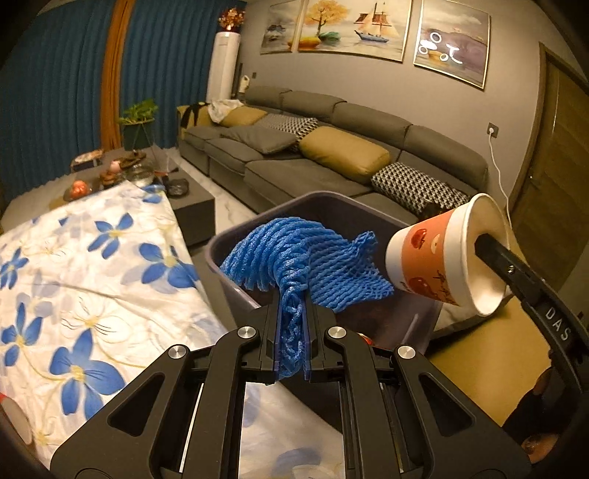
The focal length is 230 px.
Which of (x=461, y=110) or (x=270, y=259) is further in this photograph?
(x=461, y=110)

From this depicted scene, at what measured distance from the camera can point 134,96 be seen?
1.902 meters

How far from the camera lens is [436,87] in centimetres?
115.7

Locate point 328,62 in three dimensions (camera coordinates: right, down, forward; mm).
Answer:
(355, -1679, 1692)

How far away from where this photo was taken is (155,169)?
1.050 m

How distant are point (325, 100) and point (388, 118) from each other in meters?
0.610

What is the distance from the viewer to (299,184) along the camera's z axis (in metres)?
1.213

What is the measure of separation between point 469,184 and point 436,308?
1.492 meters

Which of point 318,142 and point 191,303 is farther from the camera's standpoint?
point 318,142

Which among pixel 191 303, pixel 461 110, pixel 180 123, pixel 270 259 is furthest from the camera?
pixel 180 123

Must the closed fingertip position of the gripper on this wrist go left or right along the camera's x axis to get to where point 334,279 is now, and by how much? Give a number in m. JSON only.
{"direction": "right", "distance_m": 0.025}

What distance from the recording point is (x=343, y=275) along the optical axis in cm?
13.1

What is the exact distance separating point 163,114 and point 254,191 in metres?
2.201

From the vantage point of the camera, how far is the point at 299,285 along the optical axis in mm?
101

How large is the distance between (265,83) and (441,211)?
8.317 ft

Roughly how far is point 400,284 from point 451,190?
4.122ft

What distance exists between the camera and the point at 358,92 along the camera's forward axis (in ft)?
5.371

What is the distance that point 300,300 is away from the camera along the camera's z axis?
97mm

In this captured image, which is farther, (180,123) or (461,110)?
(180,123)

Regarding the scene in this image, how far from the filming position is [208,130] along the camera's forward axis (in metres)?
1.931

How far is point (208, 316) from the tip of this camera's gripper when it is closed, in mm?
125

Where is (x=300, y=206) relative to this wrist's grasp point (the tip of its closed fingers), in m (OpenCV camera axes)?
(0.013, -0.075, 0.198)

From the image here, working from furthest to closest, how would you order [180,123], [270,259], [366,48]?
[180,123]
[366,48]
[270,259]

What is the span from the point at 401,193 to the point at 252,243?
126.1 centimetres

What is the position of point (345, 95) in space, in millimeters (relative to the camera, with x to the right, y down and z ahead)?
(493, -1270, 1736)

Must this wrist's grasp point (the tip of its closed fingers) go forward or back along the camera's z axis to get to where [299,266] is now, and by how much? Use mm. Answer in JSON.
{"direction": "back", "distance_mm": 24}

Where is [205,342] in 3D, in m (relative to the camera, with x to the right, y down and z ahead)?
(-0.082, 0.102, 0.184)
